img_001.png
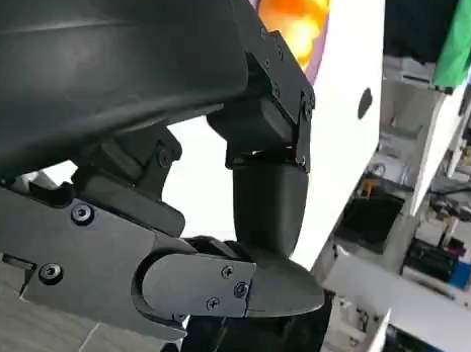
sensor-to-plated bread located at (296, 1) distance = 0.341 meters
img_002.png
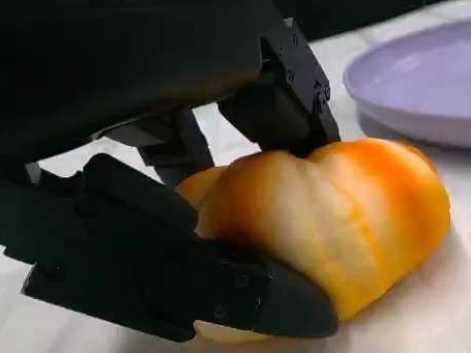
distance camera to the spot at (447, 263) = 0.135 meters
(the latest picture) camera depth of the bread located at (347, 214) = 0.110 meters
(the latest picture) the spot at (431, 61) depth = 0.285 meters
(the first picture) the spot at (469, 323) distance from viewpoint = 2.708 meters
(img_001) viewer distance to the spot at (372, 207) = 2.676 meters
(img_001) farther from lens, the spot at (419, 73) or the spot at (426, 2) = The spot at (419, 73)
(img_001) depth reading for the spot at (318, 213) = 0.715 meters
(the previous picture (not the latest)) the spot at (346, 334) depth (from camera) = 2.916 meters
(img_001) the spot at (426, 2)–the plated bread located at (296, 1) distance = 0.719 meters
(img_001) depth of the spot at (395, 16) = 0.966 meters
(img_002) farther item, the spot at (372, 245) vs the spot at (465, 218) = The spot at (465, 218)
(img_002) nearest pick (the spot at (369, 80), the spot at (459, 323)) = The spot at (459, 323)
